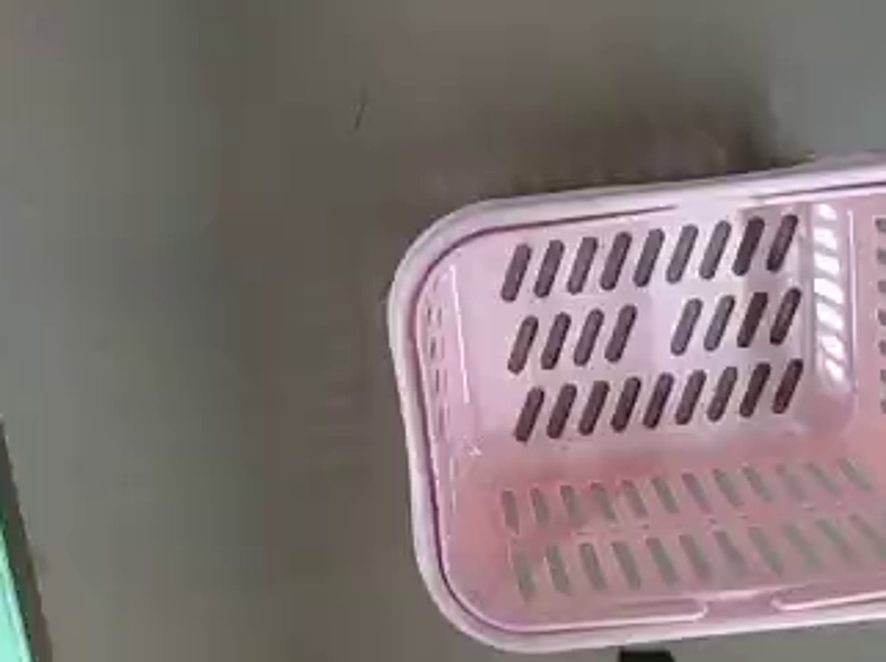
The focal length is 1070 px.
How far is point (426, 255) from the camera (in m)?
0.438
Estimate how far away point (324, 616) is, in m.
0.636
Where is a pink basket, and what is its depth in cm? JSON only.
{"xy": [749, 404], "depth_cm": 59.9}
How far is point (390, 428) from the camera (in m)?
0.611
